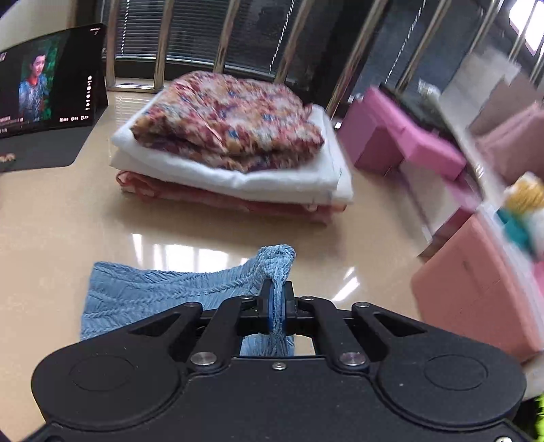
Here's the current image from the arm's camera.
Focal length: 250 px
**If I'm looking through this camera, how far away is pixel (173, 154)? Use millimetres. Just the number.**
234

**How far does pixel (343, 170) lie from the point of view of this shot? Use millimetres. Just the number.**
285

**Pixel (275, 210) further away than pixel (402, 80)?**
nope

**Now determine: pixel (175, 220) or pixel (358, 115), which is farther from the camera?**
pixel (358, 115)

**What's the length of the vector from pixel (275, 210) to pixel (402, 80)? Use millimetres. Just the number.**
444

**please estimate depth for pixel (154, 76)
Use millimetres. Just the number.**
431

